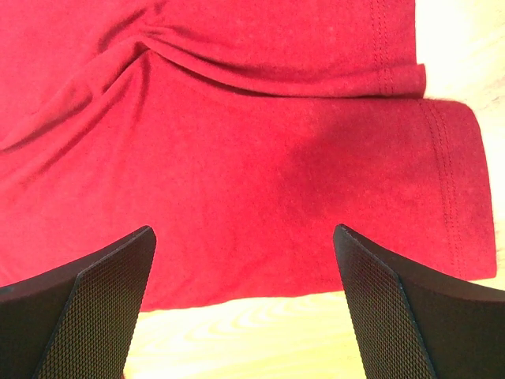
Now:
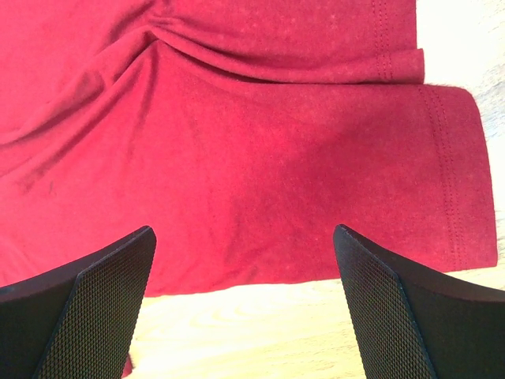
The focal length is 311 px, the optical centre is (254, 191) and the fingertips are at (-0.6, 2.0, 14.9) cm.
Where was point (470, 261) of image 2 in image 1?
[470, 273]
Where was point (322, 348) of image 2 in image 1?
[322, 359]
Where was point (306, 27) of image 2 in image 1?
[304, 39]
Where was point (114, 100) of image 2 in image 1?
[103, 112]
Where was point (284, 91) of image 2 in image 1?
[282, 105]
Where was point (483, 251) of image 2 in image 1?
[482, 263]
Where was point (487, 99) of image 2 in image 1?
[486, 113]
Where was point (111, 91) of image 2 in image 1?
[100, 102]
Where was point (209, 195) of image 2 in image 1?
[204, 208]
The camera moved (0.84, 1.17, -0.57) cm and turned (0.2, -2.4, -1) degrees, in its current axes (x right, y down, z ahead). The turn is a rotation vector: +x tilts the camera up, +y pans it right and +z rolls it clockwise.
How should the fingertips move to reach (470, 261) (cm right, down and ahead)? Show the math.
In image 1: (470, 273)
Lens distortion: small
With the camera's turn undone = (470, 273) rotated by (-0.2, 2.4, 1) degrees = (489, 281)
Shift in y = 281 - 261 = 20 px
Pixels from centre = 281 - 191 = 90 px
Depth = (focal length * move down - pixels from centre * move ahead) / shift = (311 * 1.17 - 90 * (-0.57)) / 20 = (363.87 - (-51.3)) / 20 = 415.17 / 20 = 20.8 cm
Right of the camera ~ 14.7 cm
Down from the camera ~ 4.8 cm
Offset = (right, down, depth) - fingertips = (14.7, 4.8, 20.8) - (-0.6, 2.0, 14.9) = (15.3, 2.8, 5.9) cm
Between the fingers? no
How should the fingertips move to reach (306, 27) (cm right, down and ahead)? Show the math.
In image 1: (304, 39)
Lens distortion: small
With the camera's turn undone = (304, 39) rotated by (-0.2, 2.4, 1) degrees = (320, 40)
Shift in x = 320 - 306 = 14 px
Pixels from centre = 320 - 254 = 66 px
Depth = (focal length * move right - pixels from centre * move ahead) / shift = (311 * 0.84 - 66 * (-0.57)) / 14 = (261.24 - (-37.62)) / 14 = 298.86 / 14 = 21.3 cm
Right of the camera = (x - centre x) * depth / focal length = (306 - 254) * 21.3 / 311 = 3.6 cm
Down from the camera = (y - centre y) * depth / focal length = (27 - 191) * 21.3 / 311 = -11.2 cm
Offset = (right, down, depth) - fingertips = (3.6, -11.2, 21.3) - (-0.6, 2.0, 14.9) = (4.2, -13.2, 6.4) cm
Between the fingers? no
